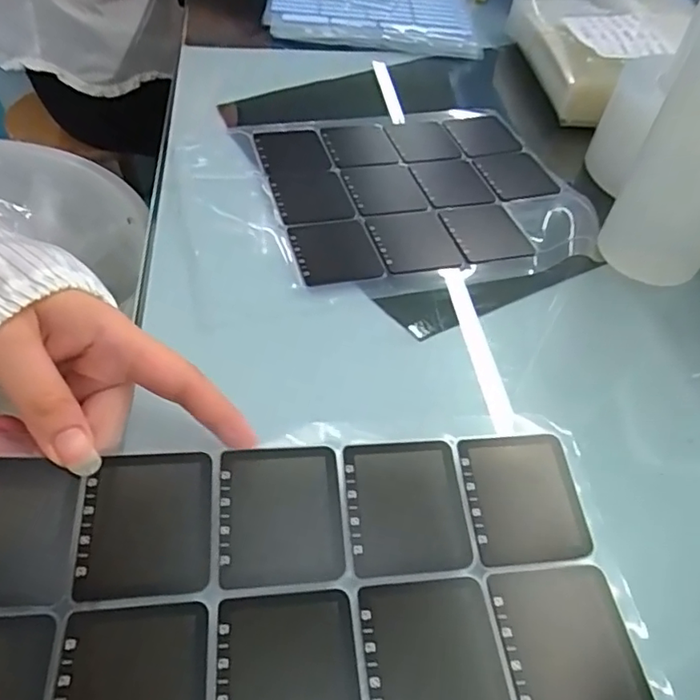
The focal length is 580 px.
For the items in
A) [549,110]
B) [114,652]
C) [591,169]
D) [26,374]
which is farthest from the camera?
[549,110]

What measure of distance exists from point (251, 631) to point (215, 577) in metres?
0.025

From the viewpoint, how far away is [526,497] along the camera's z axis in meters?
0.273

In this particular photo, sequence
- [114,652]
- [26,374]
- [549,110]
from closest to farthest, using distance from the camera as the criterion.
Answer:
[114,652]
[26,374]
[549,110]

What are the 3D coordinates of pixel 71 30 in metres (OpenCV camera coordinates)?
(-0.391, -0.450, 0.811)

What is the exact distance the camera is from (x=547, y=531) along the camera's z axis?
0.275m

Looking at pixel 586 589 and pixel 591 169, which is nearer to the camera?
pixel 586 589

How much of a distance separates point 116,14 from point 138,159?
0.220 metres

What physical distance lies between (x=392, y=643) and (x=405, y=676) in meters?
0.011

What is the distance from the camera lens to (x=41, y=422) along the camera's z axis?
0.229 m

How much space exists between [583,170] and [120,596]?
44.4cm

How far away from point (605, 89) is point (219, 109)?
30.7 centimetres

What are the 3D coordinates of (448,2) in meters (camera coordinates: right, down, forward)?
(0.110, -0.388, 0.643)

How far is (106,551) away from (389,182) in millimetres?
303

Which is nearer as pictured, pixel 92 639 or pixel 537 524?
pixel 92 639

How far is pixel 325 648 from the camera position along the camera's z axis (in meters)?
0.212

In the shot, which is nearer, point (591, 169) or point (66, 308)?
point (66, 308)

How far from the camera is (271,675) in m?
0.204

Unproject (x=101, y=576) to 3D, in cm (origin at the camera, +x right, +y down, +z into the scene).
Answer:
(-9.4, 8.5, 21.8)

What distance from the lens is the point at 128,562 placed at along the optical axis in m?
0.222

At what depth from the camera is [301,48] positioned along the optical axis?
1.814ft

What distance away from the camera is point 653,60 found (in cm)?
42.0

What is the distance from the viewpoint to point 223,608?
216mm
